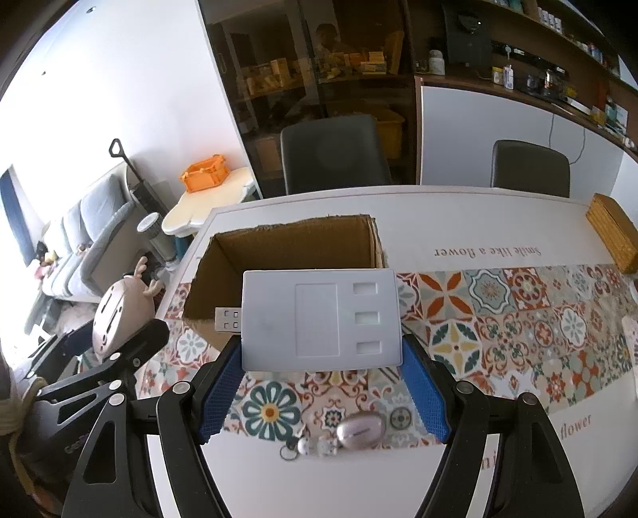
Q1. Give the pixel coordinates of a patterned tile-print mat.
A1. (518, 319)

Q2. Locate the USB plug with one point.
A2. (227, 319)

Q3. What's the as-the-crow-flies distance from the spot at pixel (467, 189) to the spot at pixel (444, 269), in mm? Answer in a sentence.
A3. distance from the spot at pixel (467, 189) to the spot at pixel (444, 269) is roughly 322 mm

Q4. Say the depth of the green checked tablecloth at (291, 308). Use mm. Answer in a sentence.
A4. I can't find the green checked tablecloth in this picture.

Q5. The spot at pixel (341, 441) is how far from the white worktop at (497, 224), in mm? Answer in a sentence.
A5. Measured in 3D, the distance from the white worktop at (497, 224) to the spot at pixel (341, 441) is 548 mm.

